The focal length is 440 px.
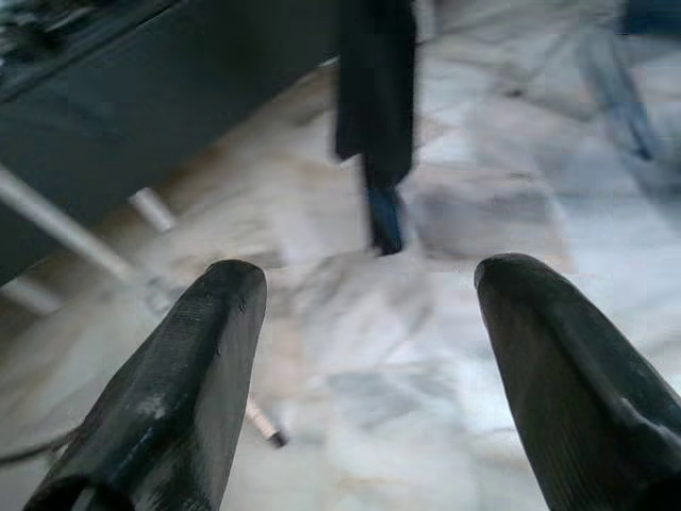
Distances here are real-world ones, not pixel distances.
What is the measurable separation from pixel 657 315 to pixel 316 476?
719 millimetres

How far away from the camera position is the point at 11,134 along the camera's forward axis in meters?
0.86

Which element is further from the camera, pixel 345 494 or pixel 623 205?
pixel 623 205

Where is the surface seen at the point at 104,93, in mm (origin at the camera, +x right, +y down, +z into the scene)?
(-508, -340, 906)

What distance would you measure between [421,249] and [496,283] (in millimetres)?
955

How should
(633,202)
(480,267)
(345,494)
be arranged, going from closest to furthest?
(480,267)
(345,494)
(633,202)

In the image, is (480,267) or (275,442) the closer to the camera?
(480,267)

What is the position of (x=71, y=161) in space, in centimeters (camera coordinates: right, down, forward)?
(-60.2, -20.4, 94.3)

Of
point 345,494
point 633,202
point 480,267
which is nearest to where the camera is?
point 480,267

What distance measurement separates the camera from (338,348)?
94.1 cm

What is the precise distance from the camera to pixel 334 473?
2.649 feet

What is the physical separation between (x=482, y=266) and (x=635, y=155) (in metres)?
1.17

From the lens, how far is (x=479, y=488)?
750 mm

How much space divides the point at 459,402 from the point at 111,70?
3.187 feet

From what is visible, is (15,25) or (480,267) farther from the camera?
(15,25)

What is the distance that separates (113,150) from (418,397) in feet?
2.82

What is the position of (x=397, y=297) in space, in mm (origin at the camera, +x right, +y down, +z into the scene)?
(118, 99, 977)

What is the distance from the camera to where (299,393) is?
0.91 m

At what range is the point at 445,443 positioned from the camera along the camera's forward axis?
795mm

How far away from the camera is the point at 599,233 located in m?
0.94

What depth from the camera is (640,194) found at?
0.97m

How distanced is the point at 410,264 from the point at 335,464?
46.1 cm

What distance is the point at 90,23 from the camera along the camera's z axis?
91.4 cm
